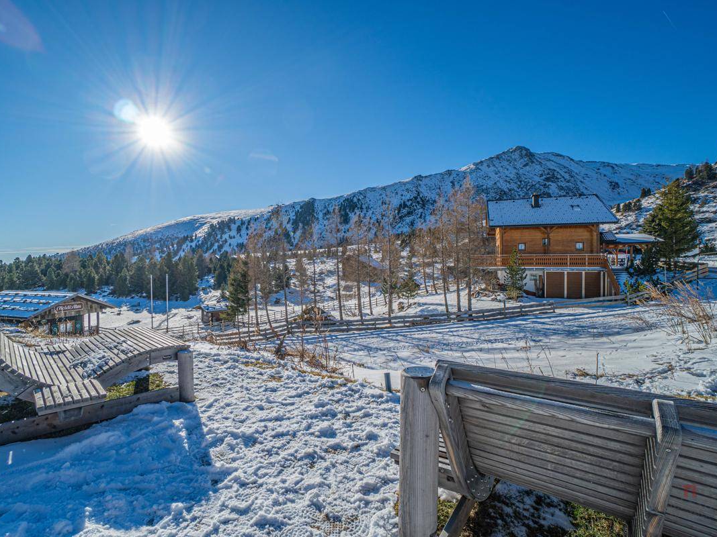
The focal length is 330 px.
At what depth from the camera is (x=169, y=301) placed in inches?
2388

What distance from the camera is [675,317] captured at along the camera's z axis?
11.8m

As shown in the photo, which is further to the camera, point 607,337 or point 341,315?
point 341,315

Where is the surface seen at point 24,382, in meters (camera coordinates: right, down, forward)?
(-4.14, 1.41, 3.85)

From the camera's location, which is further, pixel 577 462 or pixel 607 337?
pixel 607 337

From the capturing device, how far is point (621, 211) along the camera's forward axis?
3042 inches

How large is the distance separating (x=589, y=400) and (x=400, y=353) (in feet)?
39.6

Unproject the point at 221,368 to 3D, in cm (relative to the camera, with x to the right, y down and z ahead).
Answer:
(-304, 221, 708)

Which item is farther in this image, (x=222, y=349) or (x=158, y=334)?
(x=222, y=349)

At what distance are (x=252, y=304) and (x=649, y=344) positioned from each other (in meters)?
35.9

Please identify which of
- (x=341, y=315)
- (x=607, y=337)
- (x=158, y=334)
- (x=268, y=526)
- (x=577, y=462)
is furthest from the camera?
(x=341, y=315)

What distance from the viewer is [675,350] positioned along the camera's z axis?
28.4 feet

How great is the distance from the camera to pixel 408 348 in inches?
578

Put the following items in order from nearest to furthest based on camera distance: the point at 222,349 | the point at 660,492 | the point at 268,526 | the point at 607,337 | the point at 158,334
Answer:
the point at 660,492 → the point at 268,526 → the point at 158,334 → the point at 222,349 → the point at 607,337

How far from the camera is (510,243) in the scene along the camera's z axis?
27.7 metres

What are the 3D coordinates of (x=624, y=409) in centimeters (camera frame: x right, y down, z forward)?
(142, 76, 183)

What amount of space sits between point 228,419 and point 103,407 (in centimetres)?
172

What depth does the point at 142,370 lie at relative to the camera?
6.85 meters

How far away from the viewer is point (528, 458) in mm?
2194

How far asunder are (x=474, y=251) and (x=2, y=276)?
82.0 meters

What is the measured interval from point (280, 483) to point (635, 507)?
297 cm

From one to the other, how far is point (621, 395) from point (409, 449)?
127cm

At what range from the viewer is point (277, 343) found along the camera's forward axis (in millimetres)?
16915
